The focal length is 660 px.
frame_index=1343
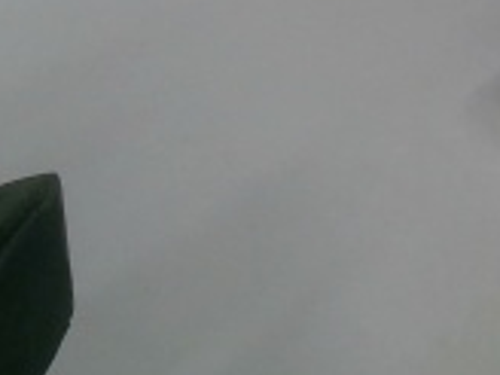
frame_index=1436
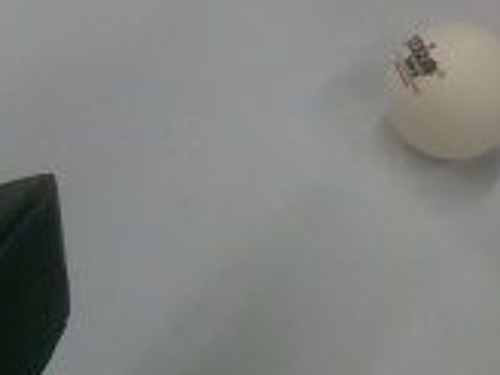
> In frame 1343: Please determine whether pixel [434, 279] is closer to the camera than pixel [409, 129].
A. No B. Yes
B. Yes
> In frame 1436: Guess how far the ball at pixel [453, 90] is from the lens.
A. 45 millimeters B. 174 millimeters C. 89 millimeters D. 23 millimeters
B. 174 millimeters
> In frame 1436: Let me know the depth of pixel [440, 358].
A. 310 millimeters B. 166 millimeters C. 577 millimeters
B. 166 millimeters
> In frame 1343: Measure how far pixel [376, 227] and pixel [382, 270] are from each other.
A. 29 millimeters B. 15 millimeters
B. 15 millimeters
